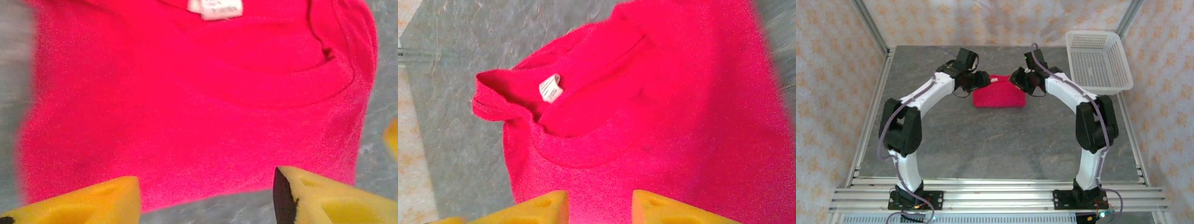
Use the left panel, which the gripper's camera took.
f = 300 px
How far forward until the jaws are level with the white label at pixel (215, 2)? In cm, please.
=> 10.6cm
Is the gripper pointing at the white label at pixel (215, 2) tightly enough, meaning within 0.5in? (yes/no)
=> no
